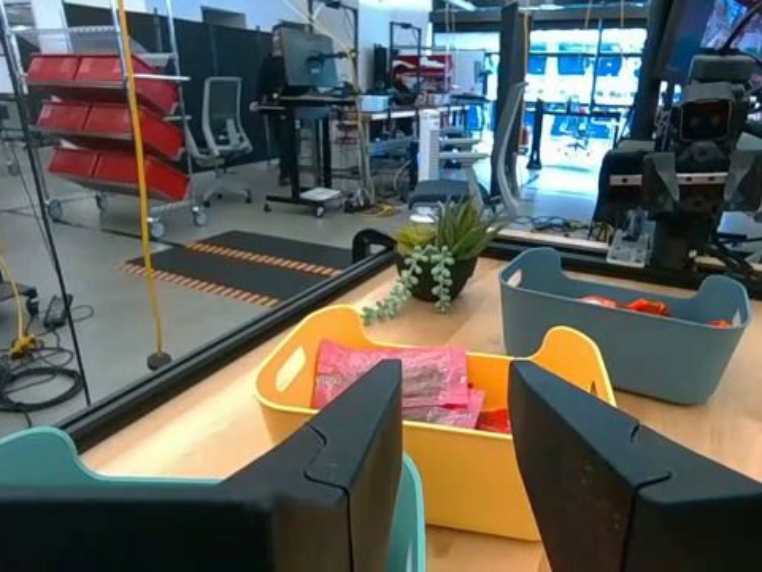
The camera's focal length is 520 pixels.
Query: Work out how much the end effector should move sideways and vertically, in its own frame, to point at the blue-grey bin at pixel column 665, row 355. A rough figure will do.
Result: 18 centimetres right and 13 centimetres down
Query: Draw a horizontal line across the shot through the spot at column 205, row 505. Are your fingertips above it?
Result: yep
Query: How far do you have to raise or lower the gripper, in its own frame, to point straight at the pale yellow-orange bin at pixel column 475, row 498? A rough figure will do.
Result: 14 centimetres down
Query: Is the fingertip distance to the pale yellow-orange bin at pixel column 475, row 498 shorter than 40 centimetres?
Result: yep
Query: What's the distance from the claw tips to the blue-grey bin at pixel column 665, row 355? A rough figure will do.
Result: 34 centimetres
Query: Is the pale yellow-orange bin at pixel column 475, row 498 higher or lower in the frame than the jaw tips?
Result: lower
